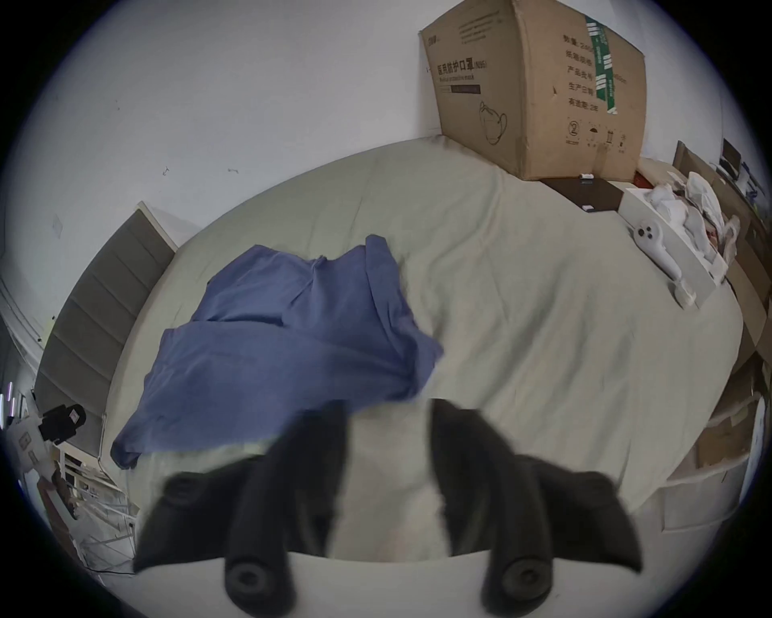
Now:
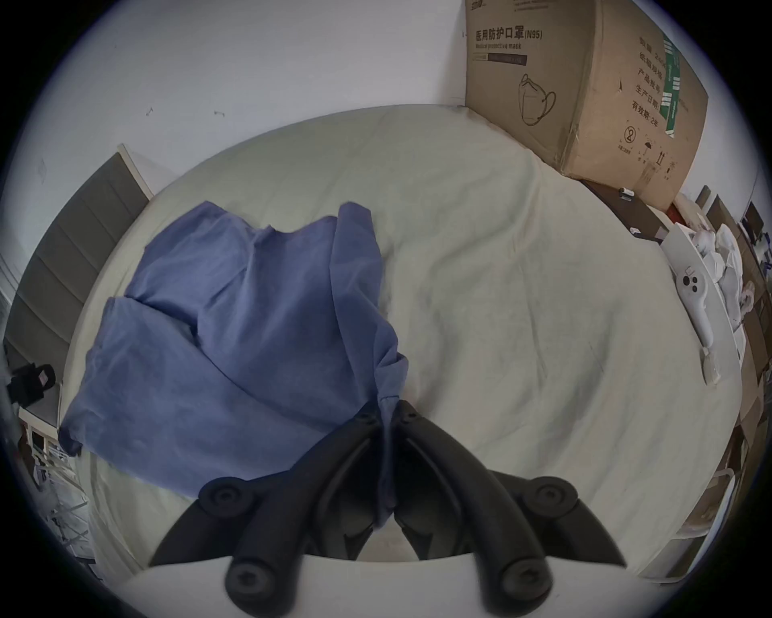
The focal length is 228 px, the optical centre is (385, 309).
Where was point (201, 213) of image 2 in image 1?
[256, 254]
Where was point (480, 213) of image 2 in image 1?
[457, 226]
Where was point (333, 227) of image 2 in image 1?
[364, 252]
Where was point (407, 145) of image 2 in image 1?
[401, 184]
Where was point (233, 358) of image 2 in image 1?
[314, 335]
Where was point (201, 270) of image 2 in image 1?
[270, 291]
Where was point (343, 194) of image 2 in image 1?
[365, 230]
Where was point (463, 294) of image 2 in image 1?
[450, 276]
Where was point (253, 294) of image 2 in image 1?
[321, 296]
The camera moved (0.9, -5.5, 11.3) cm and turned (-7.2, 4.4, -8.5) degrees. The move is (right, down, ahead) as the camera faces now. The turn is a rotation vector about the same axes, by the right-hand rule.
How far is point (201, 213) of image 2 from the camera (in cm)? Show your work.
Match in image 1: (256, 254)
Lens distortion: too large to triangulate
Estimated depth ≈ 24.6 cm
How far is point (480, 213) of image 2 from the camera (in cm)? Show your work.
Match in image 1: (457, 226)
Lens distortion: too large to triangulate
Estimated depth ≈ 21.9 cm
